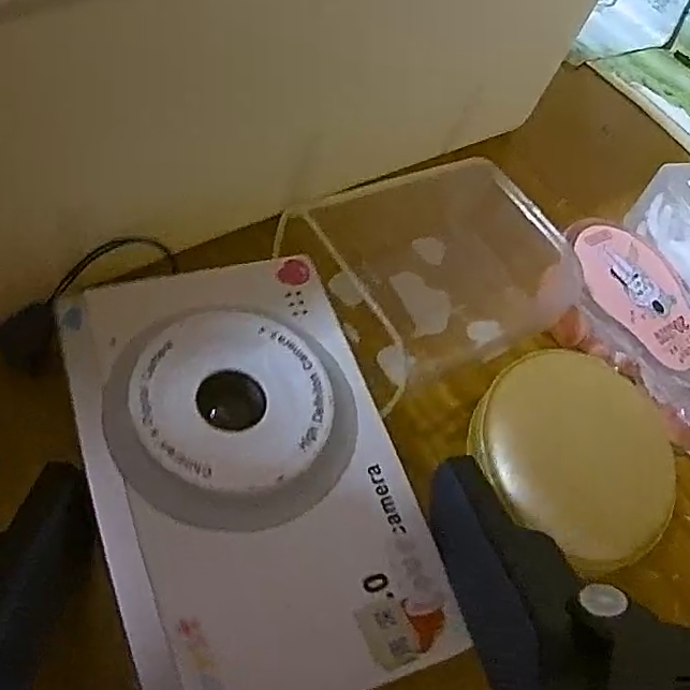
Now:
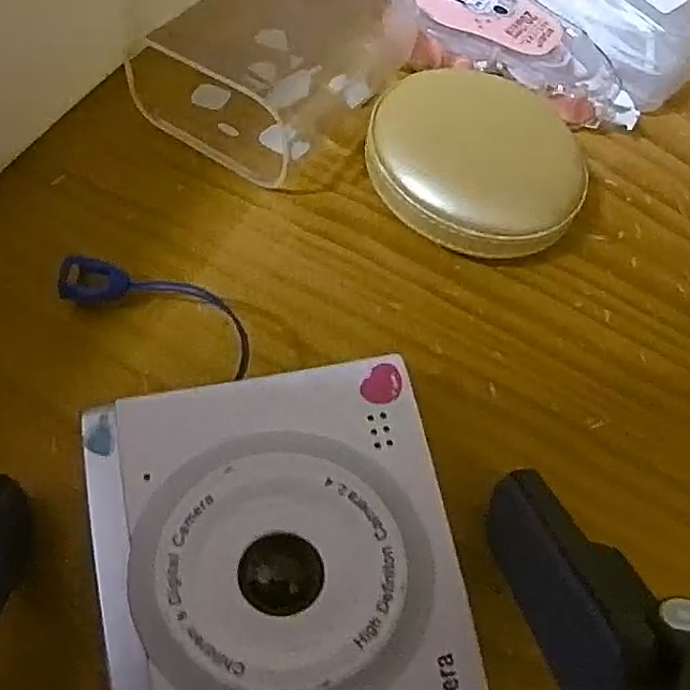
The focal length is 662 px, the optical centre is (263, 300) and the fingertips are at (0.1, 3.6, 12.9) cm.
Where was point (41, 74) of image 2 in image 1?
[189, 202]
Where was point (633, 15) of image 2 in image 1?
out of view
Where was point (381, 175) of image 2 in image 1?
[478, 445]
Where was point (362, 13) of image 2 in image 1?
[525, 261]
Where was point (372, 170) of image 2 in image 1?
[473, 434]
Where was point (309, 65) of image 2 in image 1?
[453, 300]
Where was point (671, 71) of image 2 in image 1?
out of view
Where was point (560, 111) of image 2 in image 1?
[672, 431]
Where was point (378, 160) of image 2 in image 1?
[481, 427]
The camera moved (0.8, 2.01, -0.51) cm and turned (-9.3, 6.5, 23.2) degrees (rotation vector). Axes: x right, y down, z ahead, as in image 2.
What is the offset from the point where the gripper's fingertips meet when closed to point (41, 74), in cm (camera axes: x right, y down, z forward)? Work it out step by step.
Same point in image 1: (189, 202)
Lens distortion: too large to triangulate
Depth: about 14.1 cm
Right of the camera: about -5.2 cm
Down from the camera: about -5.2 cm
Offset = (right, down, depth) - fingertips = (-5.2, -5.2, 14.1) - (0.1, 3.6, 12.9) = (-5.3, -8.8, 1.2) cm
Would the fingertips close on that exact spot? no
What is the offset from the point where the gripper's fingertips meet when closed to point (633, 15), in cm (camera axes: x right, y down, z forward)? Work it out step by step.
Same point in image 1: out of view, so can't triangulate
Depth: about 15.1 cm
Right of the camera: about 10.3 cm
Down from the camera: about -7.9 cm
Offset = (right, down, depth) - fingertips = (10.3, -7.9, 15.1) - (0.1, 3.6, 12.9) = (10.2, -11.5, 2.2) cm
Would the fingertips close on that exact spot? no
